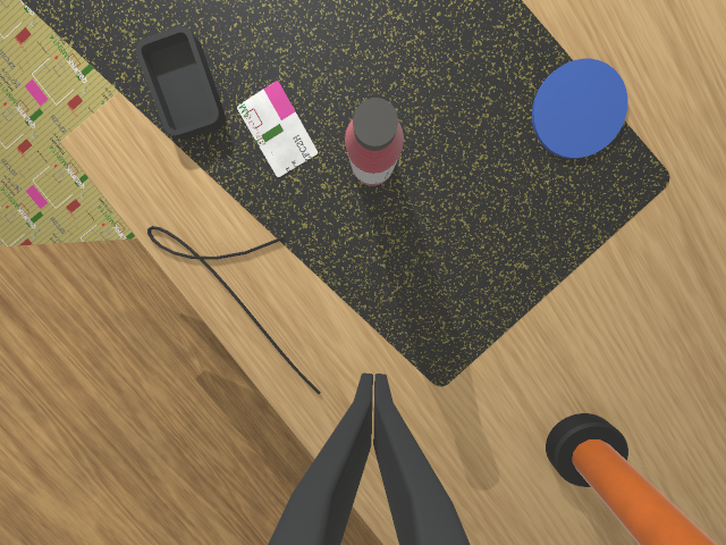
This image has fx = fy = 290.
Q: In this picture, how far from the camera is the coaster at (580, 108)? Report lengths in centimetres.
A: 30.8 cm.
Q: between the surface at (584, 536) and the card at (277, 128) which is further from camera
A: The surface at (584, 536).
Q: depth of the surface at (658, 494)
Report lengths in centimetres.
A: 27.9 cm.
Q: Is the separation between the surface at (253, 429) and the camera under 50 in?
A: Yes.
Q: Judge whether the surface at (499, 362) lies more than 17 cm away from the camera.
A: Yes.
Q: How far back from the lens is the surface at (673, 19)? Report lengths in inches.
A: 11.7 in.
